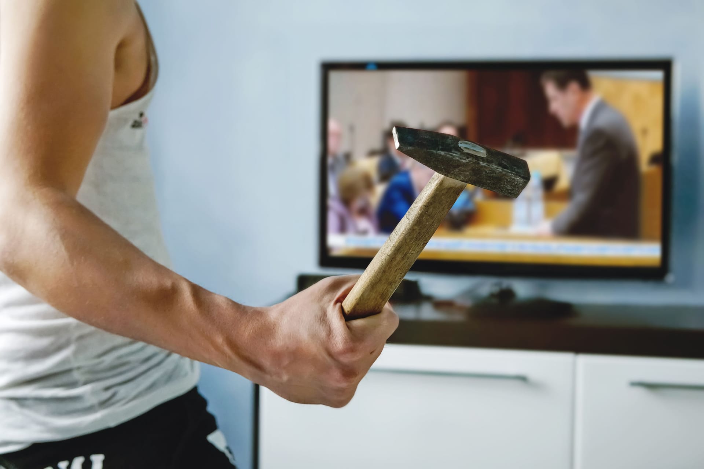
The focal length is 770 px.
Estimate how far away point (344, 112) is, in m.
1.76
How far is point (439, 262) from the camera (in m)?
1.74
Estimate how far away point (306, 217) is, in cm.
186.2
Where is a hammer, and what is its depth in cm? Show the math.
Pixel: (431, 207)
Opposite edges: (346, 318), (480, 145)
Size in pixels = sqrt((480 - 346)^2 + (318 - 145)^2) = 219 px
Actual size: about 23.7 cm
Depth = focal length * actual size / size in pixels = 770 * 23.7 / 219 = 83.3 cm
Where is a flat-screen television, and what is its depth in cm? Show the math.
Pixel: (519, 119)
Opposite edges: (322, 152), (668, 175)
Size in pixels = sqrt((668 - 322)^2 + (175 - 152)^2) = 347 px
Actual size: about 77.6 cm
Depth = focal length * actual size / size in pixels = 770 * 77.6 / 347 = 172.2 cm
